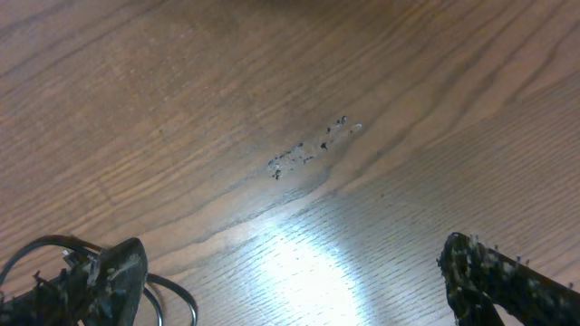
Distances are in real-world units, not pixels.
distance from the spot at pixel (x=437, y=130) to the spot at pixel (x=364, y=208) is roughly 8.4 cm
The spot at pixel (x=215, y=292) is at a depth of 25.8 cm.
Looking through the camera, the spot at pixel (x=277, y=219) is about 24.5 cm away.
